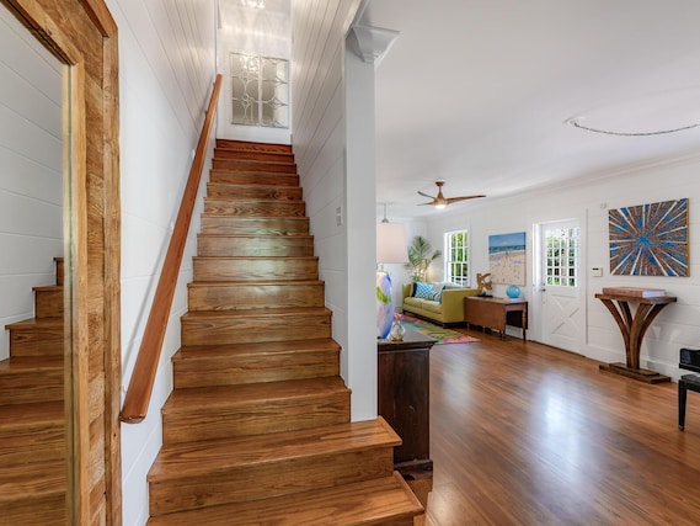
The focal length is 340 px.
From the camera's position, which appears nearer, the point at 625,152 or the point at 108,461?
the point at 108,461

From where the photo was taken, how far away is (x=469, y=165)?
437 centimetres

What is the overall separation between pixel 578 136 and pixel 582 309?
2.85m

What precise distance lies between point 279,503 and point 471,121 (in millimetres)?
3097

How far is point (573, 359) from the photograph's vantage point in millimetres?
4910

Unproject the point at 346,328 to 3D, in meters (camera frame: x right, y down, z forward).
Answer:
(-0.02, 0.36, 1.89)

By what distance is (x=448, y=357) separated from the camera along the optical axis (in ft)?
16.0

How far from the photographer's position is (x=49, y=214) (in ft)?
2.49

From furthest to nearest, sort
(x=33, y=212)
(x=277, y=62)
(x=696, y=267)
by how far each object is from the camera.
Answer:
(x=277, y=62), (x=696, y=267), (x=33, y=212)

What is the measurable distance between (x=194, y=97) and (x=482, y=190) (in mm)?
4677

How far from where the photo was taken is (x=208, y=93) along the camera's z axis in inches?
136

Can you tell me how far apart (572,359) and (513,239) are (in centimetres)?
228

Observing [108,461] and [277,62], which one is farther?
[277,62]

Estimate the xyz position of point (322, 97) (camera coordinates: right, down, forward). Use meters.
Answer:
(-0.20, -1.19, 2.47)

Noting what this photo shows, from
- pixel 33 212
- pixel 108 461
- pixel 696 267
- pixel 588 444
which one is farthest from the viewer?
pixel 696 267

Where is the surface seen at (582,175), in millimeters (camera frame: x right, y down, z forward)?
(3205, -1205, 4774)

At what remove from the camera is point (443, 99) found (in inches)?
103

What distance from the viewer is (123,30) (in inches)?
46.9

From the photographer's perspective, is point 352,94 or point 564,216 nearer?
point 352,94

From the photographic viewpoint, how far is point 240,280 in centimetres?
255

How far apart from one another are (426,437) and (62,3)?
2.63m

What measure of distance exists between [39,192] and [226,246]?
201cm

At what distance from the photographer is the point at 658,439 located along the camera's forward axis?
2.69 metres
